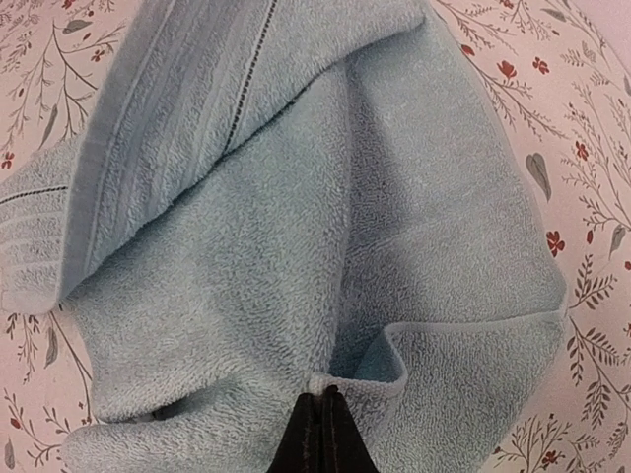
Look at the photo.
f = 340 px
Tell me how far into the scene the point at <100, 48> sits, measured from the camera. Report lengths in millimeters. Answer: 188mm
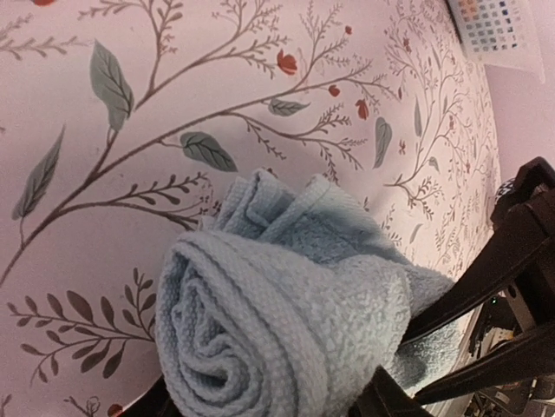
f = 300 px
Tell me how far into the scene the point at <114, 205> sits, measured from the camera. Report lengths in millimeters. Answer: 79mm
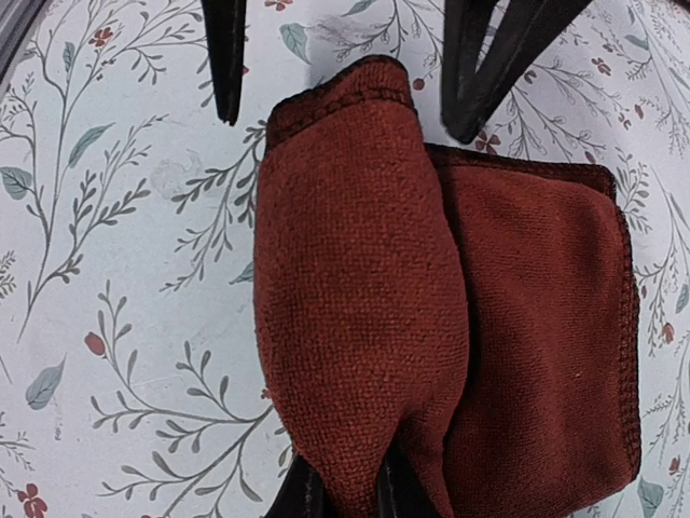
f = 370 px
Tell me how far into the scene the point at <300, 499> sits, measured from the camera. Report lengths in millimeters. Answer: 61mm
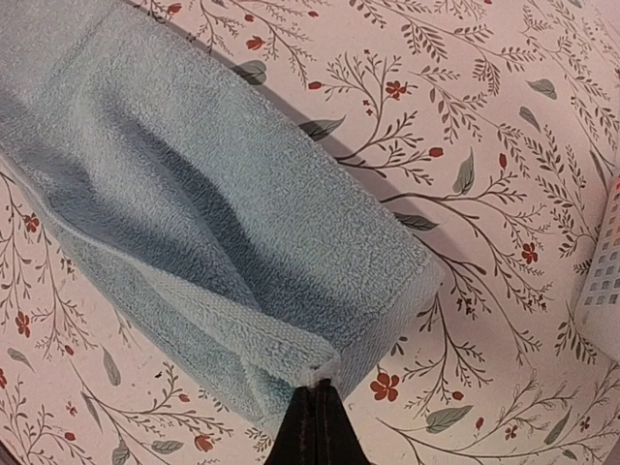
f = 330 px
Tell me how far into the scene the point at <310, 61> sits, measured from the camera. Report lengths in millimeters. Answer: 192mm
